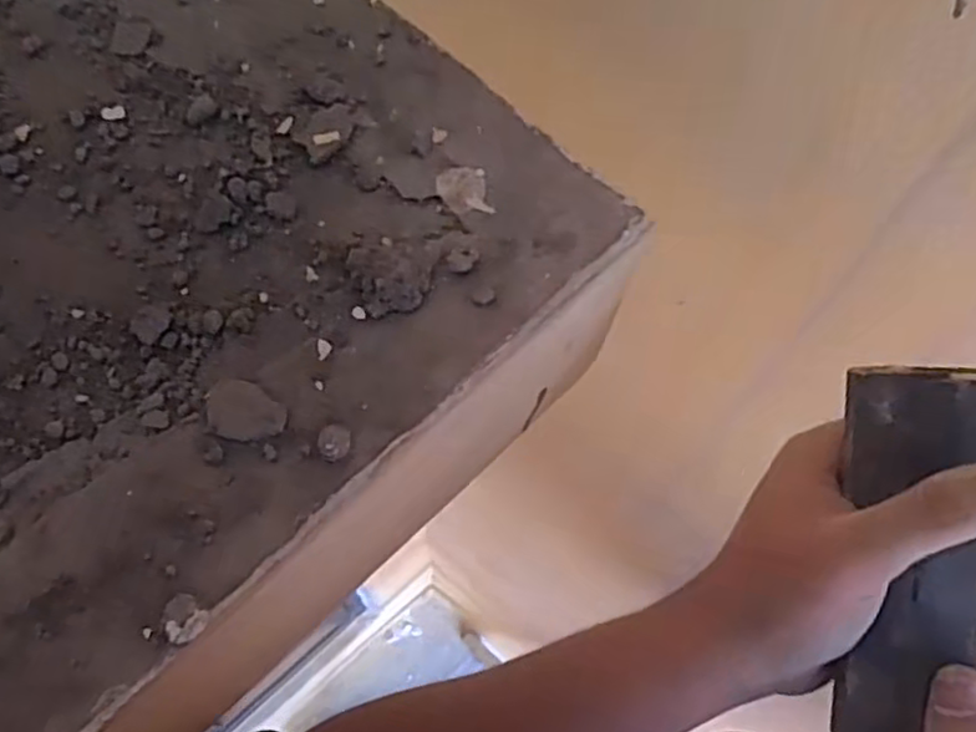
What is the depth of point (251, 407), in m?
0.23
